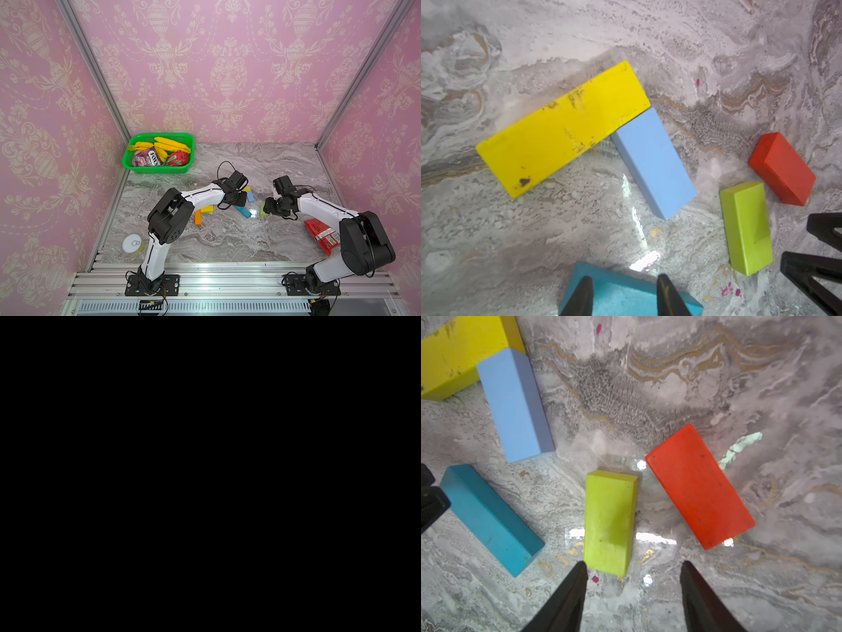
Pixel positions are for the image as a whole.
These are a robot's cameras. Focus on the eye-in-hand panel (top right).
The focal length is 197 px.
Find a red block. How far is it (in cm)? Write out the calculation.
Location: (781, 169)
Edge pixels: (758, 141), (808, 197)
Apparent size = sqrt((808 - 758)^2 + (197 - 141)^2) = 75 px
True size: about 6.4 cm
Depth = focal length * true size / apparent size = 197 * 6.4 / 75 = 16.8 cm
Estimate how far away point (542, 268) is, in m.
0.112
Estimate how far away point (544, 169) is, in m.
0.098
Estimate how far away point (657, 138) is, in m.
0.119
